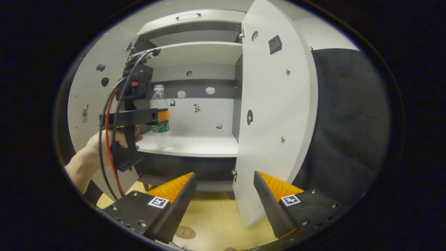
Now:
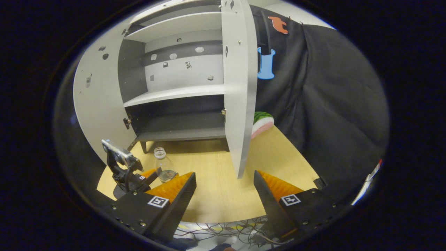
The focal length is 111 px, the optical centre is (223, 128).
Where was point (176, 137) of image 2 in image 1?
hidden
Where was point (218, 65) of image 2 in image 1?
[228, 112]
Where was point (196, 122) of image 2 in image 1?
[201, 172]
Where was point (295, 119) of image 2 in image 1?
hidden
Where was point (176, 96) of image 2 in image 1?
[185, 154]
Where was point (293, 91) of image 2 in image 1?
hidden
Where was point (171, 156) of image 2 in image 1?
hidden
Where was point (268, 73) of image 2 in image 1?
hidden
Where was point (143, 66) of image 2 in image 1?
[148, 99]
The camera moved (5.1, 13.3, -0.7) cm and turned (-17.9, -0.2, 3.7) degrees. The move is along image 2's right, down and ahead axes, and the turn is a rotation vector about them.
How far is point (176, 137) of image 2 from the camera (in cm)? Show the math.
Match in image 1: hidden, so can't triangulate
Depth by eye ≈ 52.5 cm
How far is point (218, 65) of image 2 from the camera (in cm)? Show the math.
Match in image 1: (228, 112)
Lens distortion: too large to triangulate
Depth by eye ≈ 56.6 cm
